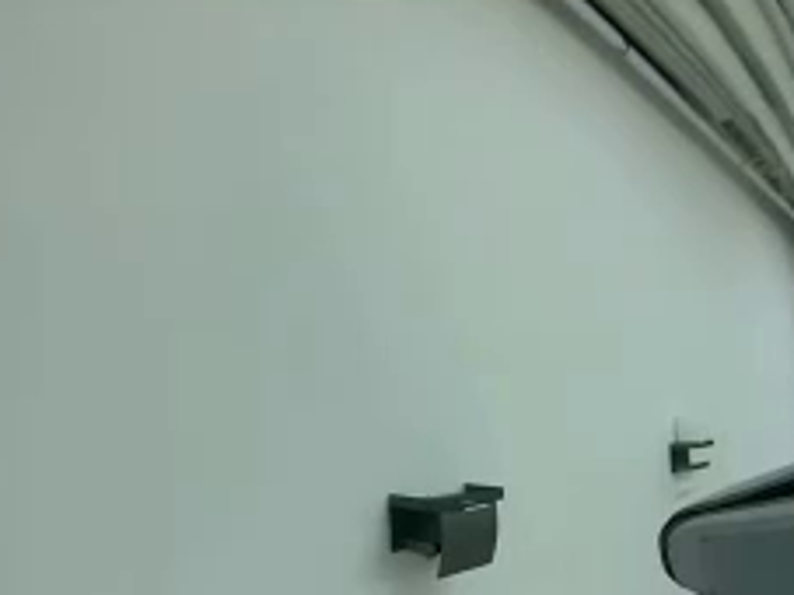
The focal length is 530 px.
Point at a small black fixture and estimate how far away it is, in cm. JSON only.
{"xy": [445, 523], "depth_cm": 77.1}
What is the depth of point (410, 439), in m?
0.882
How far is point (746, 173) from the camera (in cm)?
244.4
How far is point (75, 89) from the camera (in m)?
0.592
